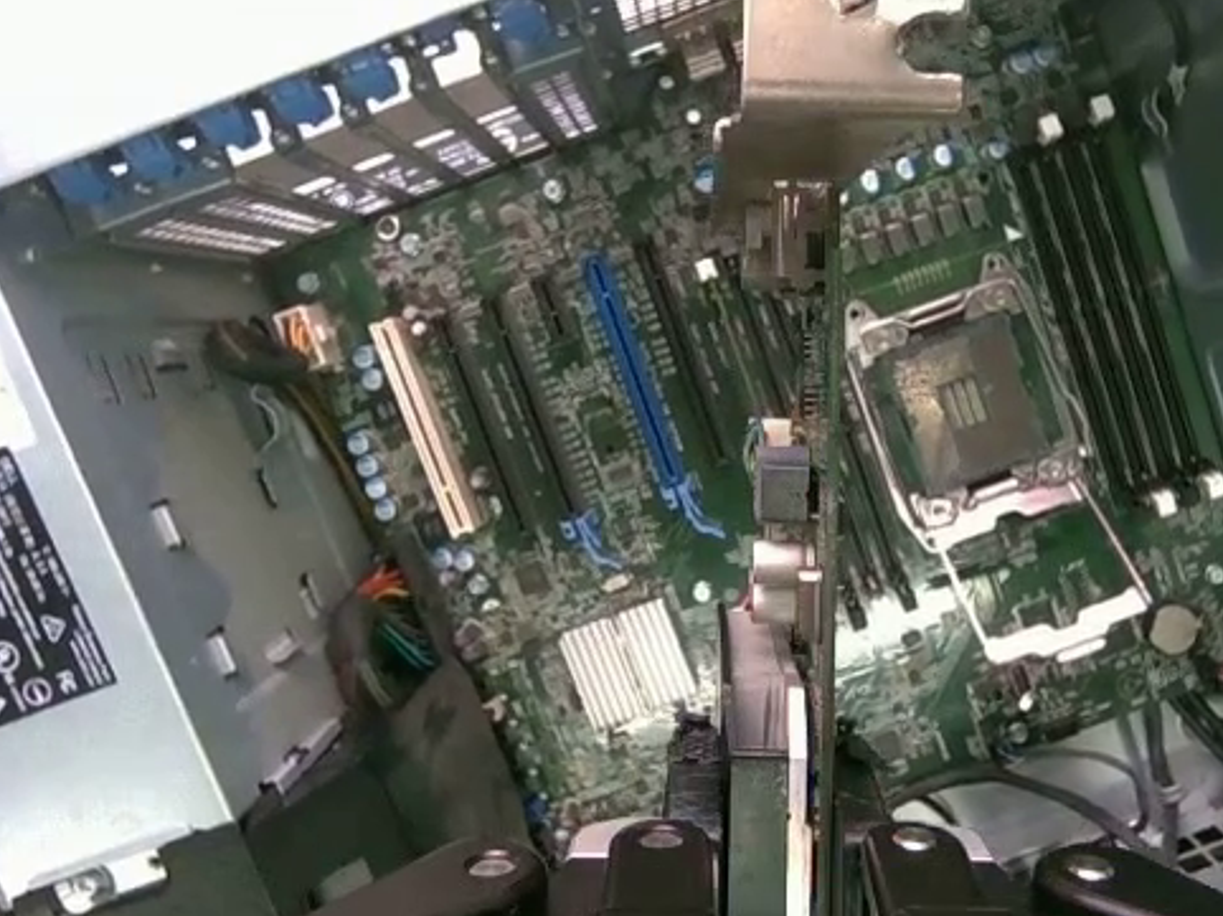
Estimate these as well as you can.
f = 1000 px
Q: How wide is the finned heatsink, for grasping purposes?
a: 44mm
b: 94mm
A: a
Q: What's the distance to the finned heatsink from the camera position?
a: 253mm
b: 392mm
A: b
